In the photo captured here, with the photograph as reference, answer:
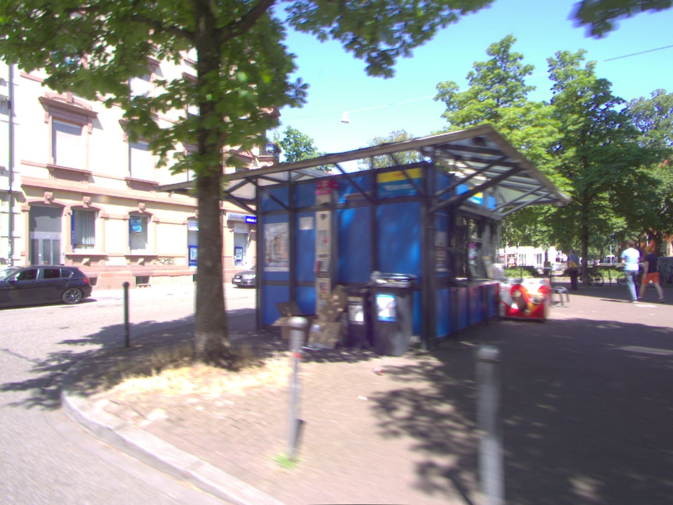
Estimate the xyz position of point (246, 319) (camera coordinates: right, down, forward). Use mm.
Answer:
(-2104, 1509, 9826)

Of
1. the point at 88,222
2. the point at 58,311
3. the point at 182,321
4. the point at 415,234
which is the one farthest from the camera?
the point at 88,222

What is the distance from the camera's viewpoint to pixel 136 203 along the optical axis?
22273 mm

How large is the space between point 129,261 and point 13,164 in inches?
245

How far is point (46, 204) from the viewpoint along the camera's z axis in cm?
1924

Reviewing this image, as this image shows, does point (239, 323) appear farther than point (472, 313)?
Yes

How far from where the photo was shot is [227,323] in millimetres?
5092

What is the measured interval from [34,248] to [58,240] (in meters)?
0.99

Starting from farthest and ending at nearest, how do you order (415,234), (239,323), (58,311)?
(58,311)
(239,323)
(415,234)

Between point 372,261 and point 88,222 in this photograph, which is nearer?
point 372,261

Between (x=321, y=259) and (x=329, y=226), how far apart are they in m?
0.54

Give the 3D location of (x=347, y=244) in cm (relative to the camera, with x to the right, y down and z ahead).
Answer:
(20, -13, 688)

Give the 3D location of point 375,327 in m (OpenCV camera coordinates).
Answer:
(0.55, 1.00, 5.71)

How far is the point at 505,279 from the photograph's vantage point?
8493mm

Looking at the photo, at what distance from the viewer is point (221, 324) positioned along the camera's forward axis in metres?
5.01

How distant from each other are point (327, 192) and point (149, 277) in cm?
1895

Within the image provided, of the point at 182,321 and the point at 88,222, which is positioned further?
the point at 88,222

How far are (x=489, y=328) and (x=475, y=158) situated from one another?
3273 mm

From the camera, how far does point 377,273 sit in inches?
256

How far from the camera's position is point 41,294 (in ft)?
48.8

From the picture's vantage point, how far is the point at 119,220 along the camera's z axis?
21.6 m

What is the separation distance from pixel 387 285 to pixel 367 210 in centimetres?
156

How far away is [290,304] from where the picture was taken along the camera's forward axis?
7358mm
